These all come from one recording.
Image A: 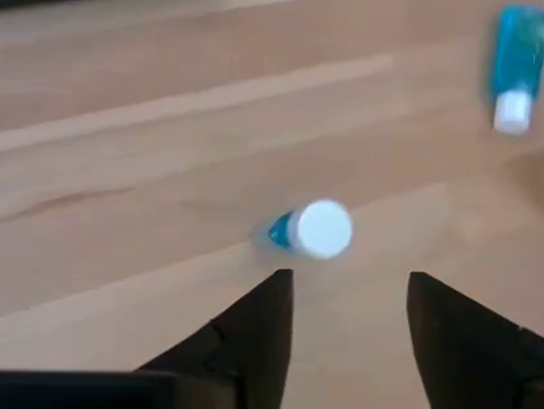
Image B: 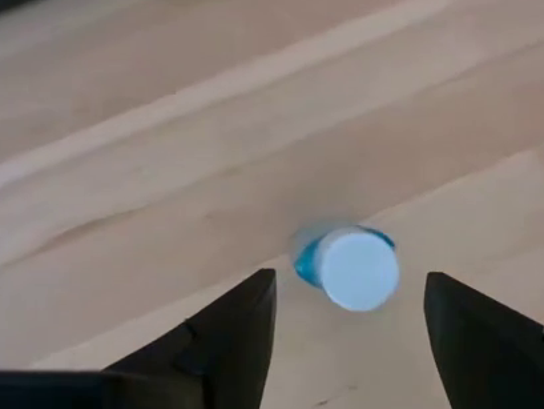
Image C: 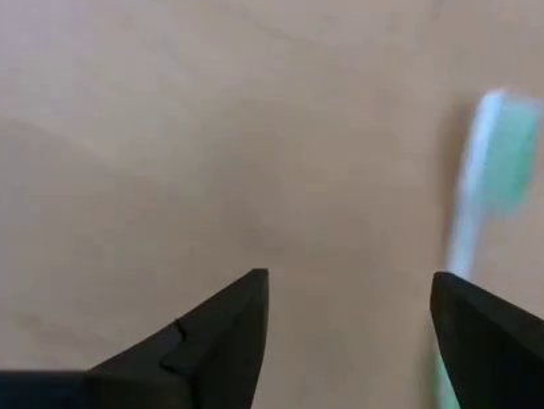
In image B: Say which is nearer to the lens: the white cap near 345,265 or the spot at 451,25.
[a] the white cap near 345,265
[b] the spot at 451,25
a
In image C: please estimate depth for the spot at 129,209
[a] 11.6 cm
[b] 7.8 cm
a
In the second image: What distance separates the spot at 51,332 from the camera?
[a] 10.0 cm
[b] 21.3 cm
b
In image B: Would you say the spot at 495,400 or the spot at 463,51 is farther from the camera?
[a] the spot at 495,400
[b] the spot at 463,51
b
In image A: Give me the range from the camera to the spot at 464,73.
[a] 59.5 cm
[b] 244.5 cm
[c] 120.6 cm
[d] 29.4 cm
d
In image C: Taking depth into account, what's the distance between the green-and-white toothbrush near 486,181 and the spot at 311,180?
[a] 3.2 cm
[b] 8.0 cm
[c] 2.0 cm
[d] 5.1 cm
d
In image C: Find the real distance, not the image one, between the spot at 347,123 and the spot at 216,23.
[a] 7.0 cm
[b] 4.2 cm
b
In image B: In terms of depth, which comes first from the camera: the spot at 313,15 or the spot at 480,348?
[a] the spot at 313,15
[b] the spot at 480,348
b
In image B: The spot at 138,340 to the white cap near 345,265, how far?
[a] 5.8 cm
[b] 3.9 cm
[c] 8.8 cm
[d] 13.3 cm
d
